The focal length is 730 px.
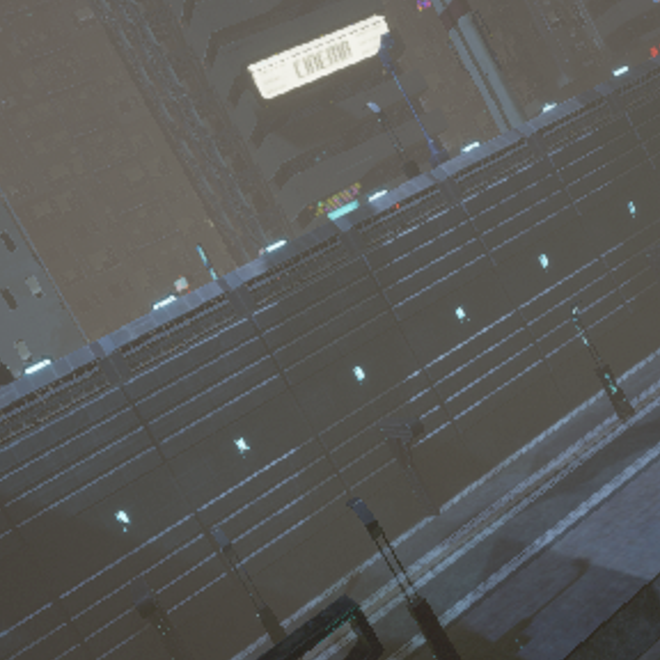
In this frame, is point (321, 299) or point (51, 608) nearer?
point (51, 608)

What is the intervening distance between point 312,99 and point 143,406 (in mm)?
25783

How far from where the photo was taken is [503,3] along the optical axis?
175 feet

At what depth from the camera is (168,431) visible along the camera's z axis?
3062 cm

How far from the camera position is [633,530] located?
2254cm

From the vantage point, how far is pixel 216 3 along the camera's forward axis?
45754 mm

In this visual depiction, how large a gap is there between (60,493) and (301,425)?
32.8 feet

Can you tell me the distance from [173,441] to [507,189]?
20391 mm

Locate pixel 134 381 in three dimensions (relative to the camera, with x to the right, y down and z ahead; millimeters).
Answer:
(-7926, 2088, 30459)

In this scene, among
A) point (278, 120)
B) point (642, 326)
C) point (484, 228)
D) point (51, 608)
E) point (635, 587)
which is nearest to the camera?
point (635, 587)

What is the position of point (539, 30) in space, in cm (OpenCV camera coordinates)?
(1538, -2184, 5252)

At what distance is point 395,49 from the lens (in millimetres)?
48521

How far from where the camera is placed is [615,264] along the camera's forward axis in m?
38.3

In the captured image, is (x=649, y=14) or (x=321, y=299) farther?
(x=649, y=14)

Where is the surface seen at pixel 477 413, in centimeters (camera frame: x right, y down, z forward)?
(715, 399, 3482)

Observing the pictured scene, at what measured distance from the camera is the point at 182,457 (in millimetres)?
30872

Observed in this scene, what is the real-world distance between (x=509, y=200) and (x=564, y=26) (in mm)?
24005

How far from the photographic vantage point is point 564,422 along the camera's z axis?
35.5 m

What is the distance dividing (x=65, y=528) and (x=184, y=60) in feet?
106

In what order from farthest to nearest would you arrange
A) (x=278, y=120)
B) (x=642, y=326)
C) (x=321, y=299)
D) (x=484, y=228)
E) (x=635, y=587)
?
(x=278, y=120), (x=642, y=326), (x=484, y=228), (x=321, y=299), (x=635, y=587)

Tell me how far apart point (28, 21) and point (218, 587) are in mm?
59905

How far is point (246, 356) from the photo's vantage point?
31.9m

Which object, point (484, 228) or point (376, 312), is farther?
point (484, 228)
